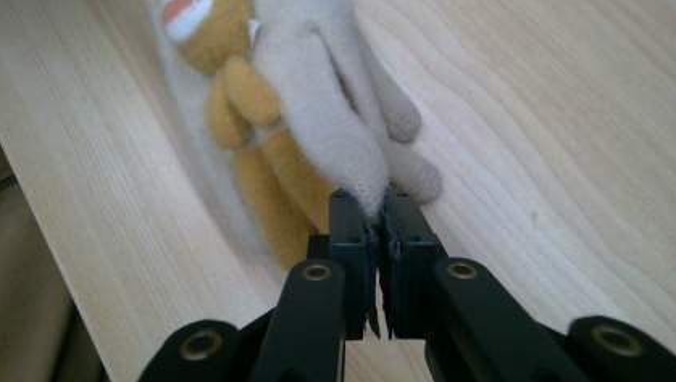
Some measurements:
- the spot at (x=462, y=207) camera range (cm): 18.3
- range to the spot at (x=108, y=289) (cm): 17.7
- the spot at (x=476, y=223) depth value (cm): 18.0
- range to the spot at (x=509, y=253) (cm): 17.7
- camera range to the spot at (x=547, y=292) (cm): 17.2
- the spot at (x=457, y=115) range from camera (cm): 19.4
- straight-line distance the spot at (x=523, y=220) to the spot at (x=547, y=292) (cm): 3.7
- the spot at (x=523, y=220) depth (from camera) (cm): 18.1
